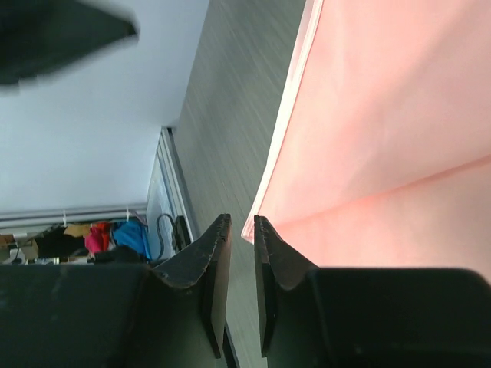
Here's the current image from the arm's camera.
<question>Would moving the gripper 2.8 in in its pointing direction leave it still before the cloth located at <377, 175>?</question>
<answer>no</answer>
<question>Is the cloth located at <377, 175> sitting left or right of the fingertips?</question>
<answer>The answer is right.</answer>
